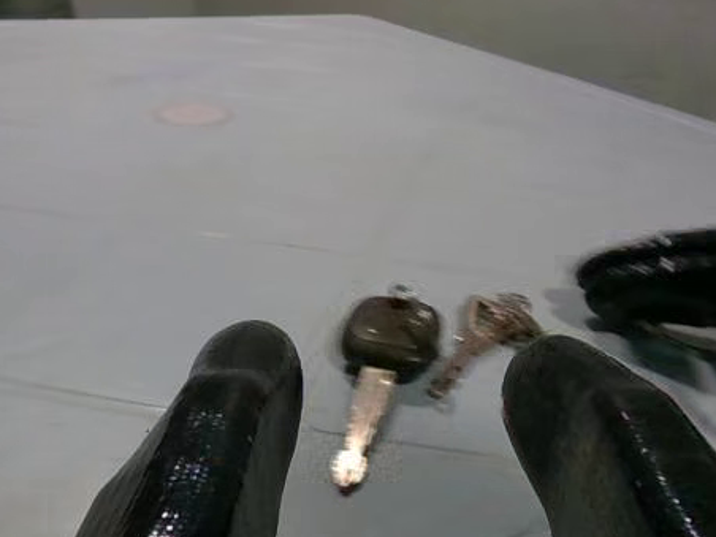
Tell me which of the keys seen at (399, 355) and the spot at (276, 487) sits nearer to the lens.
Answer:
In the comparison between the keys seen at (399, 355) and the spot at (276, 487), the closer to the camera is the spot at (276, 487).
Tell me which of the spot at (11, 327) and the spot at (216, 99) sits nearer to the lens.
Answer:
In the comparison between the spot at (11, 327) and the spot at (216, 99), the closer to the camera is the spot at (11, 327).
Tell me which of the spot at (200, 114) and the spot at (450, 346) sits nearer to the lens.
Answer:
In the comparison between the spot at (200, 114) and the spot at (450, 346), the closer to the camera is the spot at (450, 346).
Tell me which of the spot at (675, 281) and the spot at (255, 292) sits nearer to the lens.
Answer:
In the comparison between the spot at (675, 281) and the spot at (255, 292), the closer to the camera is the spot at (675, 281).
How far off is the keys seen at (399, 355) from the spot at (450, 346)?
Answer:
Measured in 3D, the distance from the spot at (450, 346) to the keys seen at (399, 355) is 28 mm.
